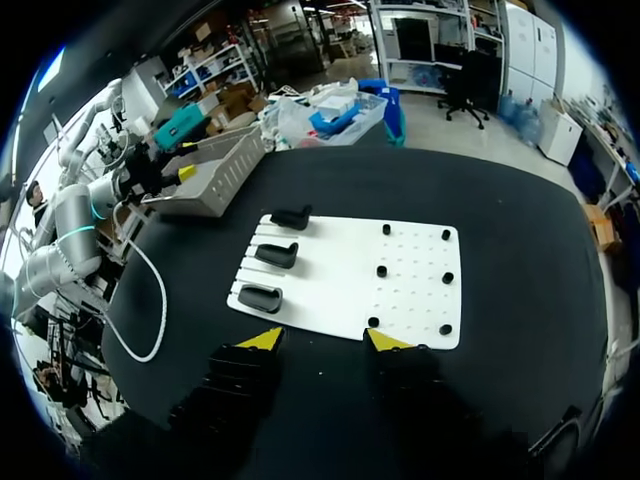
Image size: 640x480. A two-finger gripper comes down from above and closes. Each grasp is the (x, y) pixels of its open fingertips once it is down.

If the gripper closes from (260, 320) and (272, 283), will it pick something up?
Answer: Yes

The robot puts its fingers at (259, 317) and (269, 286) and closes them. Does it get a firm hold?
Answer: Yes

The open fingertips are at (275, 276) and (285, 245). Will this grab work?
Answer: Yes

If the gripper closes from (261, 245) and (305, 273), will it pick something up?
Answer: Yes

